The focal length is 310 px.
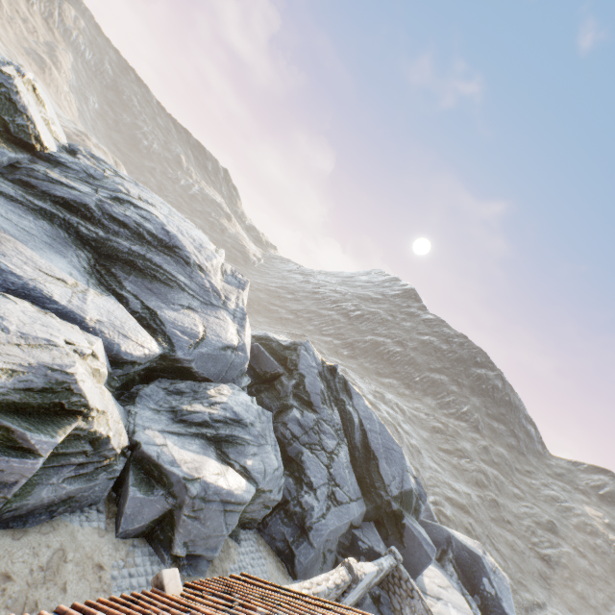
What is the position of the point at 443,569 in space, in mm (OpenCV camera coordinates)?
(8934, 17204, 20203)

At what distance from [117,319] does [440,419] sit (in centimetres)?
7692

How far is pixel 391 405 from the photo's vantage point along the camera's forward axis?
60.0 m

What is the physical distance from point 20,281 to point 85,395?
4.50m

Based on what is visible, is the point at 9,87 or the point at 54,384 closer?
the point at 54,384

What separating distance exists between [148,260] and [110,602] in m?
13.0

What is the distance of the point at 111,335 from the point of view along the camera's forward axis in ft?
33.2

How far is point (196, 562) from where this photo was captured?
9.64 metres

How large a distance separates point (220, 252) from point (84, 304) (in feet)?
37.1

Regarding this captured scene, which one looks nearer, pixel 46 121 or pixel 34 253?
pixel 34 253

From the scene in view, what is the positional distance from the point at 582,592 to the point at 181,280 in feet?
220

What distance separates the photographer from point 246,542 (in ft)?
41.0

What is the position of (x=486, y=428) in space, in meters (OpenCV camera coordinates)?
(45.39, 30.54, 77.88)

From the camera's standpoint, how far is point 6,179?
1240cm

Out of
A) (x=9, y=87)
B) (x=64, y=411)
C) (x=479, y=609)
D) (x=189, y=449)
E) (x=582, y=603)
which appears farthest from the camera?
(x=582, y=603)

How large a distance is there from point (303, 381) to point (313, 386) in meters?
0.74

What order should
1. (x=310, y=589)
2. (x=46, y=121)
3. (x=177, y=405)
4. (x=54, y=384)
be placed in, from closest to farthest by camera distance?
(x=54, y=384) → (x=310, y=589) → (x=177, y=405) → (x=46, y=121)

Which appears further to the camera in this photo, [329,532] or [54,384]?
[329,532]

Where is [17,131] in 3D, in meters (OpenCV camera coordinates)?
(-13.13, -7.99, 13.94)

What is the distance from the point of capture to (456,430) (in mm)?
69000

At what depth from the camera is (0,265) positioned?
8.80m

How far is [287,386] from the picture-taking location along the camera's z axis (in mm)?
19000

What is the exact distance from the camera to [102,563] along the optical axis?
780 centimetres
